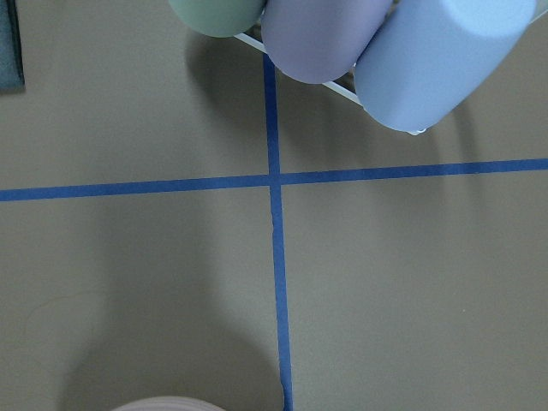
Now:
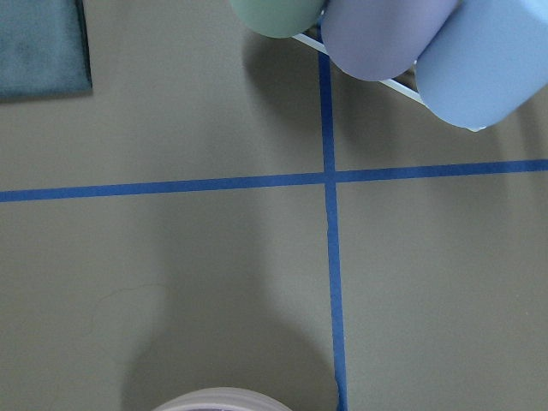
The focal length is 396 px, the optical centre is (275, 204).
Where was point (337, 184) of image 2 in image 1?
[282, 186]
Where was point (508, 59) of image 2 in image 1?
[435, 65]
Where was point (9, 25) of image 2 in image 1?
out of view
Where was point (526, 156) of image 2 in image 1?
[462, 159]
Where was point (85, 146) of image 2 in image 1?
[16, 146]
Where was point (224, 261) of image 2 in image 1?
[167, 266]
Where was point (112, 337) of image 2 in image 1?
[47, 348]
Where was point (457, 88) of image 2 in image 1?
[391, 92]
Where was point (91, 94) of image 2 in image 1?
[23, 91]
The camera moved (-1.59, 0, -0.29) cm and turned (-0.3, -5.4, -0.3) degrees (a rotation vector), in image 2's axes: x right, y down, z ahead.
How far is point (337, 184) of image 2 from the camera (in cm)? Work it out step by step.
In image 1: (282, 186)
Lens distortion: small
Corrected for the turn = (282, 186) rotated by (0.3, 5.4, 0.3) degrees = (320, 184)
Disparity in x = 320 - 337 = -17 px
Pixels from centre = 320 - 275 = 45 px
Depth = (focal length * move right - pixels from centre * move ahead) / disparity = (396 * (-1.59) - 45 * (-0.29)) / (-17) = (-629.64 - (-13.05)) / (-17) = -616.59 / (-17) = 36.3 cm
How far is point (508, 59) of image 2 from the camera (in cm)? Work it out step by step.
In image 1: (435, 65)
Lens distortion: small
Corrected for the turn = (435, 65) rotated by (0.3, 5.4, 0.3) degrees = (481, 57)
Disparity in x = 481 - 508 = -27 px
Pixels from centre = 481 - 275 = 206 px
Depth = (focal length * move right - pixels from centre * move ahead) / disparity = (396 * (-1.59) - 206 * (-0.29)) / (-27) = (-629.64 - (-59.74)) / (-27) = -569.9 / (-27) = 21.1 cm
